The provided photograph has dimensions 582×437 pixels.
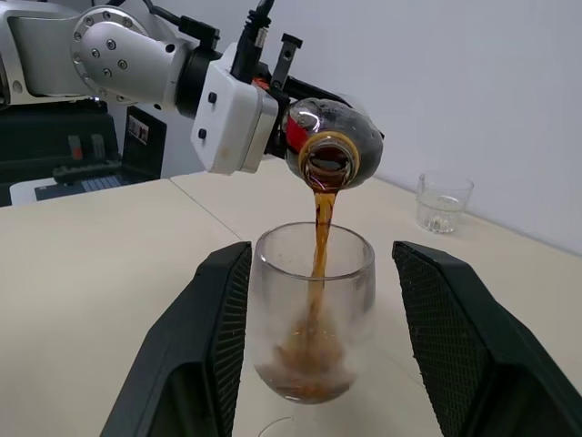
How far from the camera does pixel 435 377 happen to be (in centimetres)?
7.4

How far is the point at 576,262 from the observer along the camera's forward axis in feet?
1.78

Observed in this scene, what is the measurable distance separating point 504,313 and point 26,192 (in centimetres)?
122.3

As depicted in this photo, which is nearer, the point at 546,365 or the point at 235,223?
the point at 546,365

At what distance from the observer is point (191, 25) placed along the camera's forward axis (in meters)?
0.23

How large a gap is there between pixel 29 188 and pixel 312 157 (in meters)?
1.15

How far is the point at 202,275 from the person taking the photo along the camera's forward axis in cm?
7.6

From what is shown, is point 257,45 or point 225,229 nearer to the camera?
point 257,45

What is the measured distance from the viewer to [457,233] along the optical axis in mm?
594

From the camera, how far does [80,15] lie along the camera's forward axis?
224mm

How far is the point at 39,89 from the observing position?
231mm

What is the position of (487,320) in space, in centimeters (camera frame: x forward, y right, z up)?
(6.4, 3.7, -2.0)

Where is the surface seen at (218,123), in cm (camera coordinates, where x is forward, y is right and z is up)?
(17.9, -3.3, 4.4)

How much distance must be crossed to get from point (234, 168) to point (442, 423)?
146 mm

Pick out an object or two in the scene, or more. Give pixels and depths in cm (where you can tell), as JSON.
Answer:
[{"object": "short clear tumbler", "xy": [443, 201]}, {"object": "drink", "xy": [320, 223], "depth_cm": 17.8}]

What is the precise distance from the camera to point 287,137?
0.626ft
